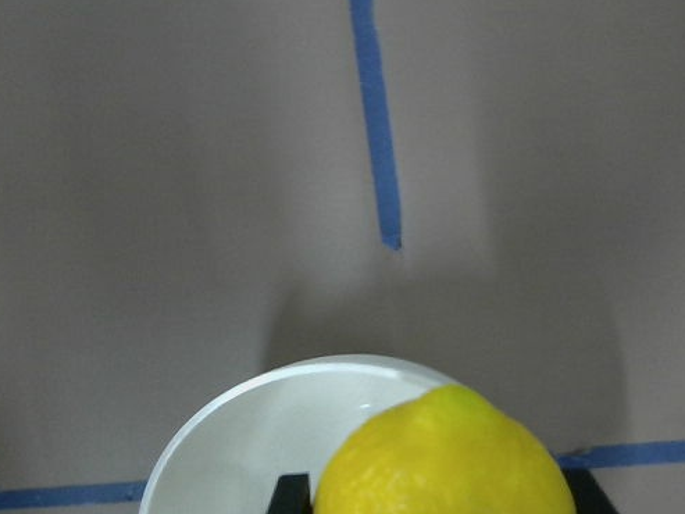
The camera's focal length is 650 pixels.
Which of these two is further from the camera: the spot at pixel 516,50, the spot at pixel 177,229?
The spot at pixel 177,229.
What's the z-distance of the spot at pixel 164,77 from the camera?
279 millimeters.
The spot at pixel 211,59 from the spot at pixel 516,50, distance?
123 millimeters.
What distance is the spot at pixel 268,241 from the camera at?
282 millimeters.
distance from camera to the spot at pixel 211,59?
272 millimeters.
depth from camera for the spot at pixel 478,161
255 millimeters.
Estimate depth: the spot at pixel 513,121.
250 millimeters.
